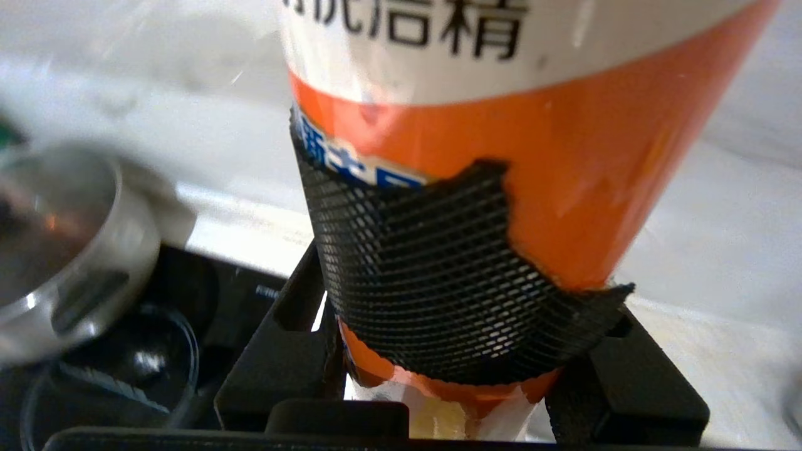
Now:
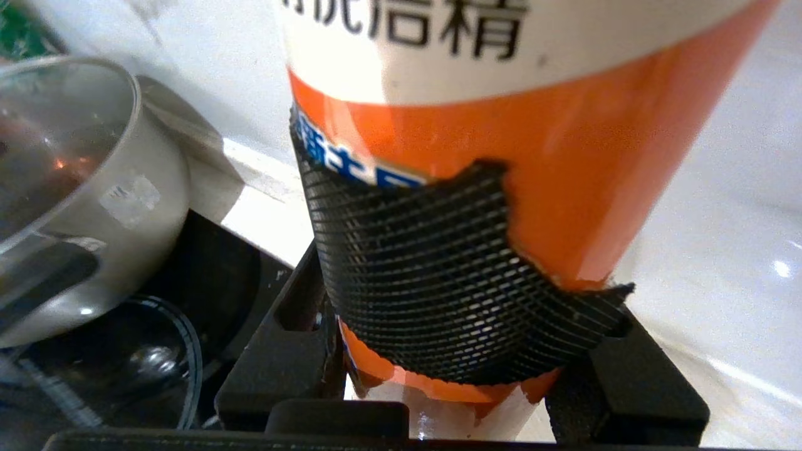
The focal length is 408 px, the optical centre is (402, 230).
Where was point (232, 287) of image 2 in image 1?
[203, 290]
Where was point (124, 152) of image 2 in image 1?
[116, 211]
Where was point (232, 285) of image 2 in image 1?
[203, 289]
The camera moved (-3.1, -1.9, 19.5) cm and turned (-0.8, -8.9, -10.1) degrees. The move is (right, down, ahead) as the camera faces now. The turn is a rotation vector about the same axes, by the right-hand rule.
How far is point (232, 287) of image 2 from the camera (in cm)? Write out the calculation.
Same point in image 1: (203, 290)
Lens distortion: small
Without the rotation = (203, 290) rotated by (0.8, 8.9, 10.1) degrees = (270, 253)
Disparity in x = 270 - 232 = 38 px
Pixels from centre = 270 - 402 = -132 px
Depth = (focal length * move right - pixels from centre * move ahead) / disparity = (408 * (-3.1) - (-132) * 19.5) / 38 = (-1264.8 - (-2574)) / 38 = 1309.2 / 38 = 34.5 cm
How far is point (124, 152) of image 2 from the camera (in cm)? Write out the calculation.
Same point in image 1: (116, 211)
Lens distortion: small
Without the rotation = (116, 211) rotated by (0.8, 8.9, 10.1) degrees = (209, 167)
Disparity in x = 209 - 124 = 85 px
Pixels from centre = 209 - 402 = -193 px
Depth = (focal length * move right - pixels from centre * move ahead) / disparity = (408 * (-3.1) - (-193) * 19.5) / 85 = (-1264.8 - (-3763.5)) / 85 = 2498.7 / 85 = 29.4 cm
